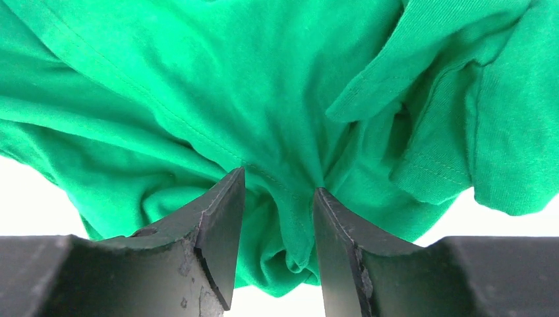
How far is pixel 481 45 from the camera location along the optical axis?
114 millimetres

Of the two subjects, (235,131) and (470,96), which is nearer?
(470,96)

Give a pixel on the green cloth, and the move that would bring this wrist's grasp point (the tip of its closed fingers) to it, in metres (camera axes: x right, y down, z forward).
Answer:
(198, 79), offset (-0.046, -0.064, 0.020)

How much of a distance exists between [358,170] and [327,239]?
0.073 metres

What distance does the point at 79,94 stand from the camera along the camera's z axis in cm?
19.6

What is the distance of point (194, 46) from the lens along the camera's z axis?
0.547 feet

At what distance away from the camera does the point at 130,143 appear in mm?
178

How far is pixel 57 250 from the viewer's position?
0.109ft

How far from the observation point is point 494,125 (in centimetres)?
11.4

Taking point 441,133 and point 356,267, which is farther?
point 441,133

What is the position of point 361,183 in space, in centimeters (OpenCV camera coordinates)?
(4.7, 1.4, 16.5)

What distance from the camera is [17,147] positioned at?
20.6 centimetres

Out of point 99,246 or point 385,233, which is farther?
point 385,233

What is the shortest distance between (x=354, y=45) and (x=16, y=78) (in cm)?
23.0

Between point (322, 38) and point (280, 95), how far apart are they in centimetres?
3.7

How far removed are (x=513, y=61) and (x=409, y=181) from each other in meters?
0.064

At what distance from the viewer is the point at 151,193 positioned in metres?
0.184

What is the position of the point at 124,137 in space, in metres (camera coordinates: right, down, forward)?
(-0.098, -0.014, 0.177)
